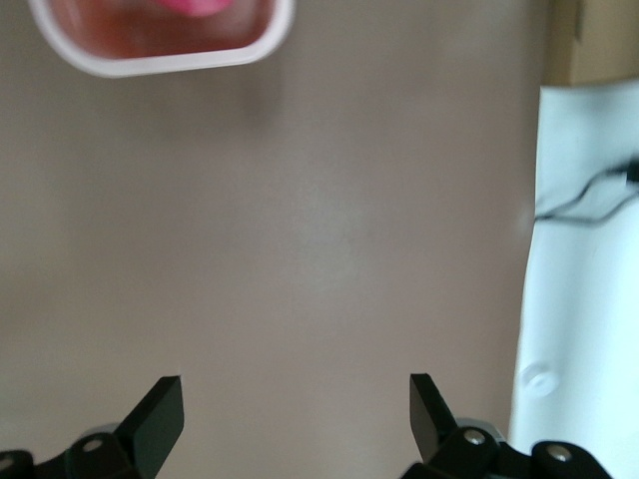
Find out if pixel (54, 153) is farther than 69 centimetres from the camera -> No.
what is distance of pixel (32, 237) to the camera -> Approximately 55.4 centimetres.
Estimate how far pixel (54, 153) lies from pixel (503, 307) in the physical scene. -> Approximately 75.4 centimetres.
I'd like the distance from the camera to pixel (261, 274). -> Approximately 61.7 centimetres.
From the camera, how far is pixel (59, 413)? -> Approximately 65.0 centimetres.
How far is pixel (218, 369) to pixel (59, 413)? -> Approximately 27.8 centimetres.
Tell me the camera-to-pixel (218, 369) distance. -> Approximately 66.1 centimetres.
